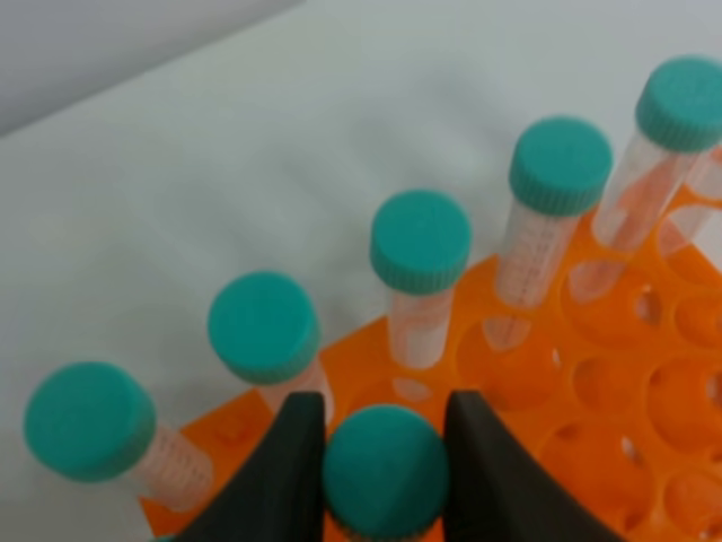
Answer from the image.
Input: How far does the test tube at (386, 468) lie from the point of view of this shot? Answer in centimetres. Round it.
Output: That's 10 centimetres.
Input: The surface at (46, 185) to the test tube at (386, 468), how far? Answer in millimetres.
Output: approx 265 millimetres
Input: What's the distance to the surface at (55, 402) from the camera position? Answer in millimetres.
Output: Roughly 127 millimetres from the viewpoint.
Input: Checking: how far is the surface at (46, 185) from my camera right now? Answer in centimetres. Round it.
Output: Approximately 31 centimetres.
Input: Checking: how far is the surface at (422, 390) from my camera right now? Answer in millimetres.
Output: It's roughly 202 millimetres from the lens.
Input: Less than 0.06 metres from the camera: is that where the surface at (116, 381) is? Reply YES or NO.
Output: NO
